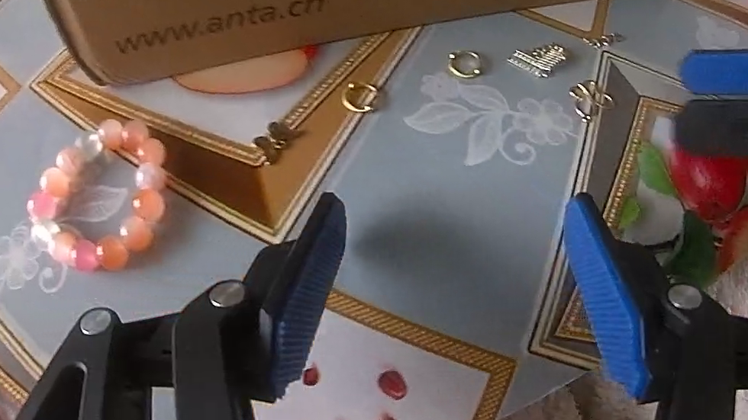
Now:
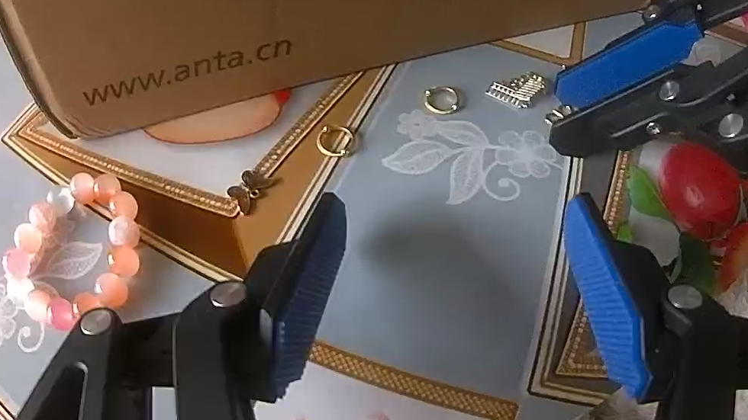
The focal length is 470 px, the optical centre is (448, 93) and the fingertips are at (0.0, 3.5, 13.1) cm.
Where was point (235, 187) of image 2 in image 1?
[262, 138]
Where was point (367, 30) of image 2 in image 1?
out of view
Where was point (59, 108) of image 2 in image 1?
[90, 56]
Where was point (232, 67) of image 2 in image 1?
[264, 21]
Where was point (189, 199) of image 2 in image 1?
[216, 147]
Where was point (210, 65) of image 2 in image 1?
[242, 19]
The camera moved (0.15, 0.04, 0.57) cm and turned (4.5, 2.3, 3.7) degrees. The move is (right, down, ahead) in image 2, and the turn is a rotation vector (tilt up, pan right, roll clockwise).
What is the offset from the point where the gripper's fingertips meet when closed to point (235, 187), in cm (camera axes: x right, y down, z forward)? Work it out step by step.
Same point in image 1: (262, 138)
Lens distortion: too large to triangulate
Estimated depth ≈ 13.2 cm
Right of the camera ≈ -6.6 cm
Down from the camera ≈ 2.9 cm
From the fingertips = (right, down, depth) − fingertips = (-6.6, 2.9, 13.2) − (0.0, 3.5, 13.1) = (-6.6, -0.6, 0.1) cm
If I closed now, would that point be between the fingertips? no
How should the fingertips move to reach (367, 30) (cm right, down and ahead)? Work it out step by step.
Same point in image 1: out of view, so can't triangulate
Estimated depth ≈ 16.3 cm
Right of the camera = (x − centre x) × depth / focal length = (367 − 448) × 16.3 / 470 = -2.8 cm
Down from the camera = (y − centre y) × depth / focal length = (30 − 93) × 16.3 / 470 = -2.2 cm
From the fingertips = (right, down, depth) − fingertips = (-2.8, -2.2, 16.3) − (0.0, 3.5, 13.1) = (-2.8, -5.7, 3.2) cm
If I closed now, would that point be between the fingertips? no
